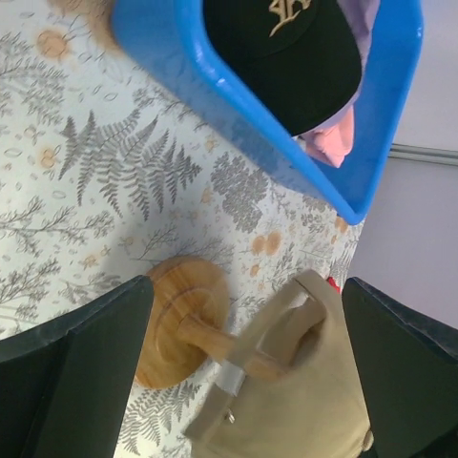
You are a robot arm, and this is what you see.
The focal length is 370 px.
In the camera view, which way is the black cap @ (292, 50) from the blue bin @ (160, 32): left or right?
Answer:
right
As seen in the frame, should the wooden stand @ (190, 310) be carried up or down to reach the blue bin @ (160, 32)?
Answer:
up
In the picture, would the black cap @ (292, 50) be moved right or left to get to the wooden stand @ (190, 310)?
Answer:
left
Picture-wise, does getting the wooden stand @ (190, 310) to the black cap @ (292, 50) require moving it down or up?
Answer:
up
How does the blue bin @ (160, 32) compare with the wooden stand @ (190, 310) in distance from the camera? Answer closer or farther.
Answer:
closer
